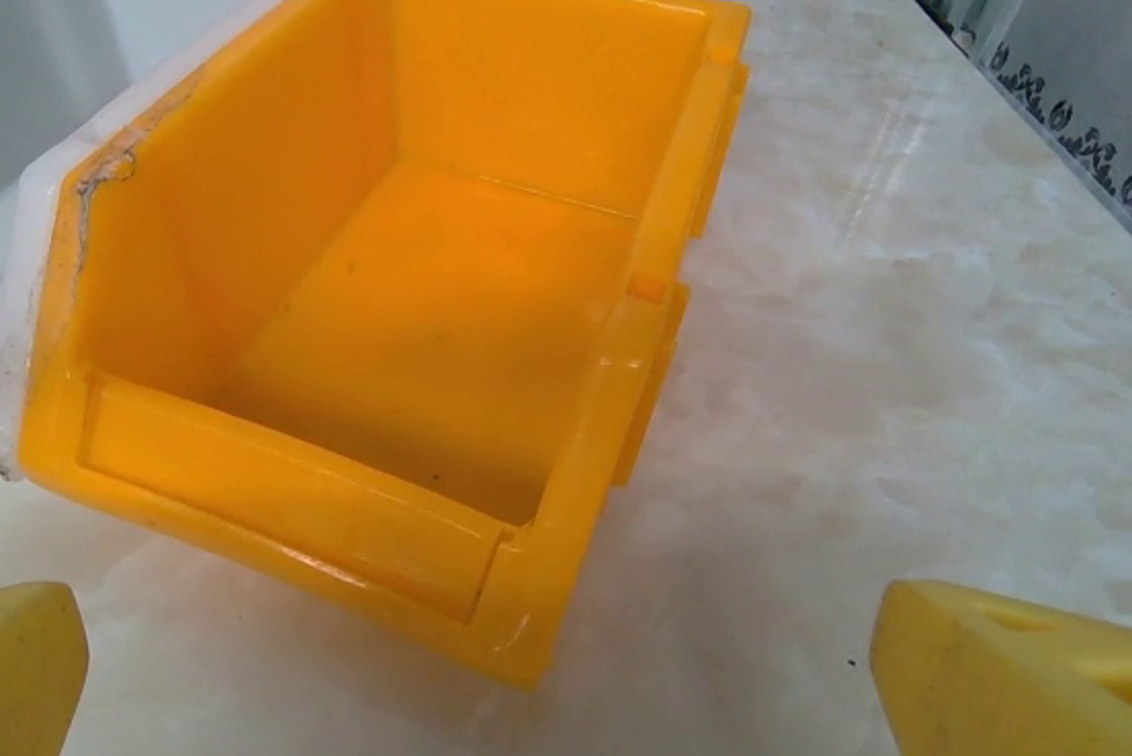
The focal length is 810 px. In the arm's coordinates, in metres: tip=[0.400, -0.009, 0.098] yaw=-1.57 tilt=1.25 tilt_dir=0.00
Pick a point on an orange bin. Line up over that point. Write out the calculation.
Orange bin: at (365, 300)
Going straight down, the gripper lands: below the picture
Error right in the picture ≈ -0.034 m
Error up in the picture ≈ 0.140 m
Picture right, in the arm's axes = (cos(yaw), sin(yaw)) = (cos(-1.57), sin(-1.57)) = (0.001, -1.000)
Picture up, in the arm's axes = (-sin(yaw), cos(yaw)) = (1.000, 0.001)
Move = error right × picture right + error up × picture up = -0.034 × (0.001, -1.000) + 0.140 × (1.000, 0.001) = (0.140, 0.034) m
New position = tip + move = (0.400, -0.009) + (0.140, 0.034) = (0.540, 0.025) m
Length of the move = √(0.140² + 0.034²) = 0.144 m
Lined up already (within 0.02 m)? 0.144 ≥ 0.02, so no
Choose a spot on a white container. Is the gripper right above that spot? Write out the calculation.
White container: at (7, 42)
Going straight down, the gripper lands: below the picture
Error right in the picture ≈ -0.155 m
Error up in the picture ≈ 0.210 m
Picture right, in the arm's axes = (cos(yaw), sin(yaw)) = (cos(-1.57), sin(-1.57)) = (0.001, -1.000)
Picture up, in the arm's axes = (-sin(yaw), cos(yaw)) = (1.000, 0.001)
Move = error right × picture right + error up × picture up = -0.155 × (0.001, -1.000) + 0.210 × (1.000, 0.001) = (0.210, 0.155) m
New position = tip + move = (0.400, -0.009) + (0.210, 0.155) = (0.610, 0.146) m
Length of the move = √(0.210² + 0.155²) = 0.261 m
Lined up (within 0.02 m)? 0.261 ≥ 0.02, so no
